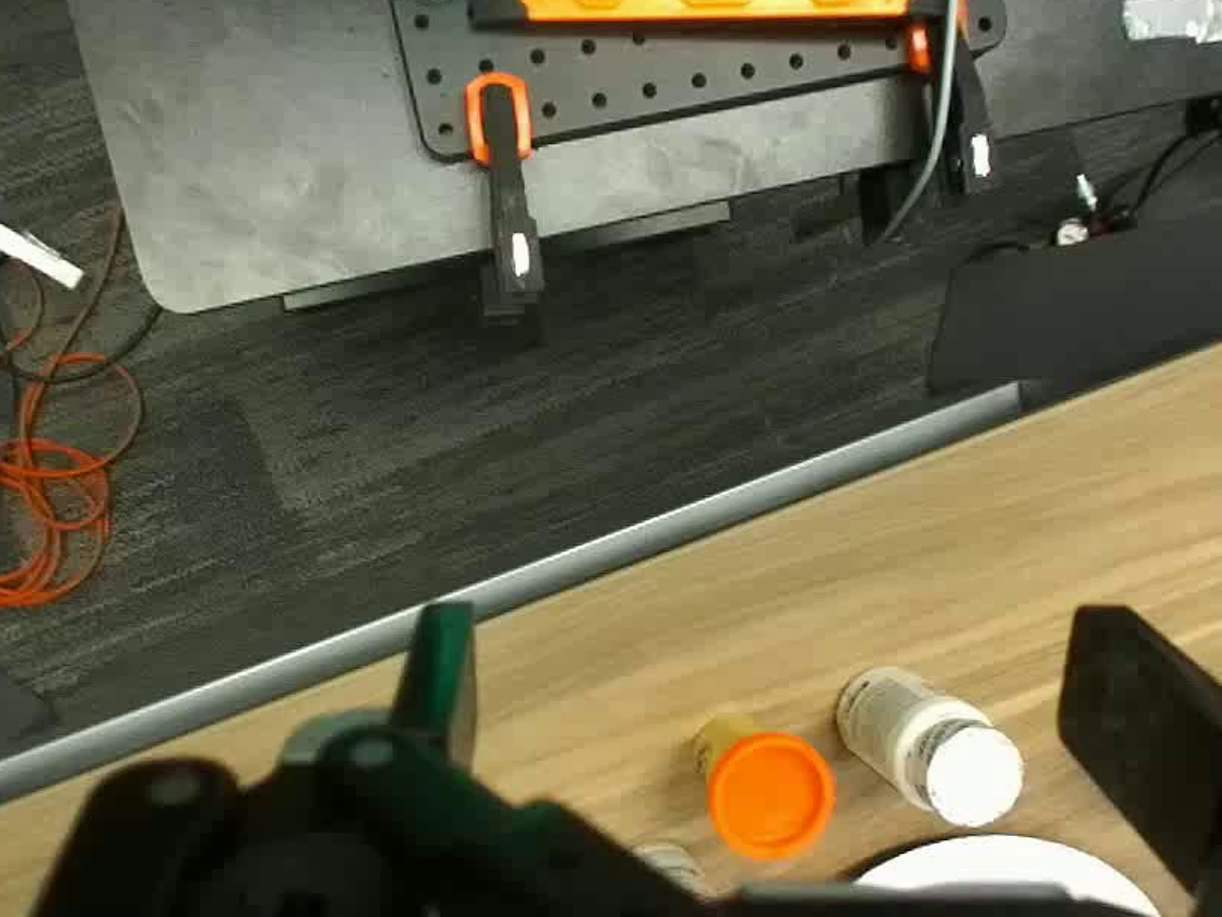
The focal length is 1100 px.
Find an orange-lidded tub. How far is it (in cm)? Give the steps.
Pixel: (771, 794)
Edge pixels: (762, 730), (780, 861)
Size in pixels = sqrt((780 - 762)^2 + (861 - 730)^2) = 132 px
Real size: about 5.4 cm
Depth = focal length * real size / size in pixels = 1100 * 5.4 / 132 = 45.0 cm
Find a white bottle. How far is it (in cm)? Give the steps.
Pixel: (928, 747)
Edge pixels: (838, 698), (1019, 797)
Size in pixels = sqrt((1019 - 838)^2 + (797 - 698)^2) = 206 px
Real size: about 8.8 cm
Depth = focal length * real size / size in pixels = 1100 * 8.8 / 206 = 47.0 cm
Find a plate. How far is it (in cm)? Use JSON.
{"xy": [1019, 862], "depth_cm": 49.6}
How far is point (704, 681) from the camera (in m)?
0.49
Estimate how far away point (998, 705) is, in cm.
51.3
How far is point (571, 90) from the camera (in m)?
0.54
